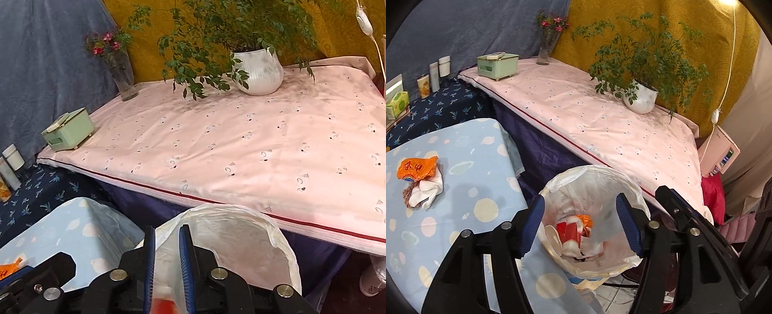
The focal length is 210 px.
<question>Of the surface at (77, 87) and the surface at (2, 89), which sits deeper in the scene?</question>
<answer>The surface at (77, 87).</answer>
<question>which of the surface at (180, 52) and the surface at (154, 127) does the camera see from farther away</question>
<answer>The surface at (154, 127).</answer>
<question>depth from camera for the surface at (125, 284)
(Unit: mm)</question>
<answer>Approximately 69 millimetres.</answer>
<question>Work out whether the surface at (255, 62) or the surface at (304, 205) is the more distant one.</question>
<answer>The surface at (255, 62).</answer>
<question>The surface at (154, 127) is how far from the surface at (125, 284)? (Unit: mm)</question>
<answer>Approximately 587 millimetres.</answer>
